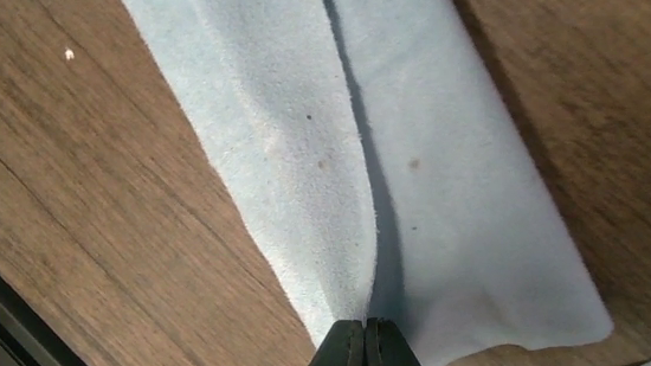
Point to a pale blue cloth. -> [335, 109]
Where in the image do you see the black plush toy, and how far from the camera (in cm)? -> I can't spot any black plush toy.
